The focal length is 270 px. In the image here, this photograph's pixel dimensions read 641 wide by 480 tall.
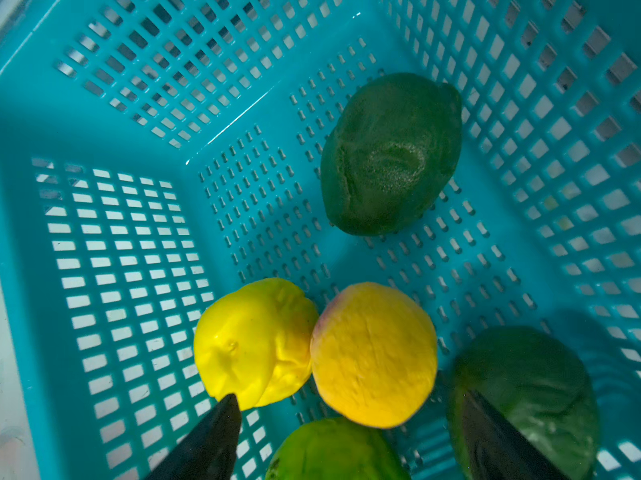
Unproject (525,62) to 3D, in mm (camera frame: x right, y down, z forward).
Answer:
(80, -65, 101)

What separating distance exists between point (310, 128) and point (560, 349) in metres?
0.194

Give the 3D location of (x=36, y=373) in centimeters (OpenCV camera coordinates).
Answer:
(-12.3, 5.5, 12.9)

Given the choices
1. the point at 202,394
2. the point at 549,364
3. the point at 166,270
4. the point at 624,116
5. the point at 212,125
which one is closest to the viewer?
the point at 624,116

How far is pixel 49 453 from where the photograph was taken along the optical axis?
120 millimetres

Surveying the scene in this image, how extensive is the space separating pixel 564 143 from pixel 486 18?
5.8cm

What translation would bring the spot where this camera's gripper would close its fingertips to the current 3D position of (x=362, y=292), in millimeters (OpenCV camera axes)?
(12, -31, 31)

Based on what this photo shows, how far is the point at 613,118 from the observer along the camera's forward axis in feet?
0.261

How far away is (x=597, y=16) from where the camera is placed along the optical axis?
73mm

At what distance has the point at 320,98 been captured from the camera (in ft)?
0.686

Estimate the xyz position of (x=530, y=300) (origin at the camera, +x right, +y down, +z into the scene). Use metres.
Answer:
(0.120, 0.032, 0.143)

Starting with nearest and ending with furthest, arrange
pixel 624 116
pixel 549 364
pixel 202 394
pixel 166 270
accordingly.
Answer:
pixel 624 116 → pixel 549 364 → pixel 202 394 → pixel 166 270

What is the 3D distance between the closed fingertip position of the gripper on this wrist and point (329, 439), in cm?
6.1

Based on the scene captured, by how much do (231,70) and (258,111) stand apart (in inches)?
1.19

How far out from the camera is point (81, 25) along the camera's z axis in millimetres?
164

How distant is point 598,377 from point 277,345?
17.0 cm

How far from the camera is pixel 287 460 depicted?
0.135 m

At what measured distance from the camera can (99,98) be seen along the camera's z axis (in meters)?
0.192

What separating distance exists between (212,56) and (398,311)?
0.195 m

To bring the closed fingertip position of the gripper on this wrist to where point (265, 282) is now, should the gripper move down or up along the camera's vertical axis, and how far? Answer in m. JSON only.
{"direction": "up", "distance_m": 0.030}

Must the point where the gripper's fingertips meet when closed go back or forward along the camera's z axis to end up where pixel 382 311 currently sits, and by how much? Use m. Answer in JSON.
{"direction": "forward", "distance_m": 0.024}

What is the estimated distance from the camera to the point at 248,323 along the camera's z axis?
0.462 ft

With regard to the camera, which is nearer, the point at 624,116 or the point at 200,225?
the point at 624,116

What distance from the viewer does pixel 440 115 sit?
0.391ft

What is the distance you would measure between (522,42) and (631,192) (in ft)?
0.211

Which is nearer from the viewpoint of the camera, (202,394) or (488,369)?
(488,369)
